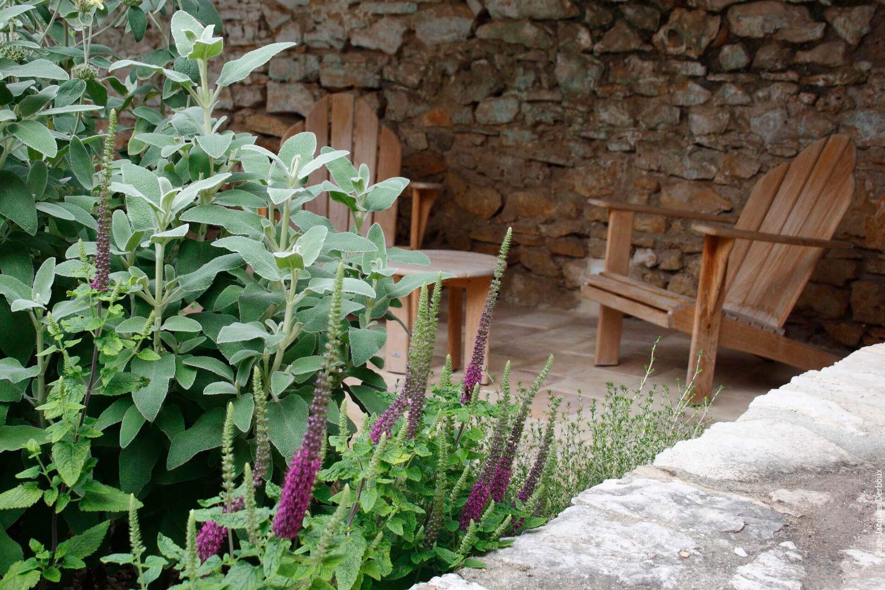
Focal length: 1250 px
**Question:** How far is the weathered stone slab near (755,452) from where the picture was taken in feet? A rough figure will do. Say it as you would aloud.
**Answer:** six feet

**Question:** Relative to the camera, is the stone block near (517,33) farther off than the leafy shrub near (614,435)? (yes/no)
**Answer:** yes

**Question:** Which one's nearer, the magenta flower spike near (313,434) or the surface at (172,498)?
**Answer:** the magenta flower spike near (313,434)

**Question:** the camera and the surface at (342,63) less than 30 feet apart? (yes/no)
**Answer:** yes

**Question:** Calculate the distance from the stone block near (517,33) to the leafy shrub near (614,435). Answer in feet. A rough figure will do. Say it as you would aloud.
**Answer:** seven feet

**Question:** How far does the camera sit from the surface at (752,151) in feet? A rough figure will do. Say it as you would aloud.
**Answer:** twelve feet

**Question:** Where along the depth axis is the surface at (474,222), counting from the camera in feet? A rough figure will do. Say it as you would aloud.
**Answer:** thirteen feet

